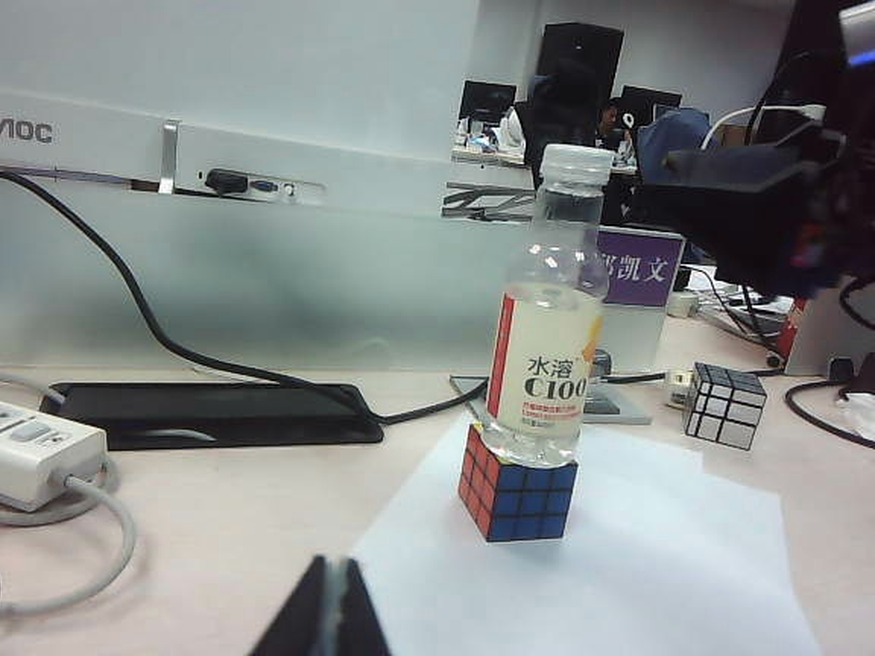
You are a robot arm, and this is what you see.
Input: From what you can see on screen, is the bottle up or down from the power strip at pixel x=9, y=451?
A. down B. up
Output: B. up
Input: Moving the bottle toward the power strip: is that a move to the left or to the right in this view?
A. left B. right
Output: A. left
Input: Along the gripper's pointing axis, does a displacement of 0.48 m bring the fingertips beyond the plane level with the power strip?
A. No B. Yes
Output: B. Yes
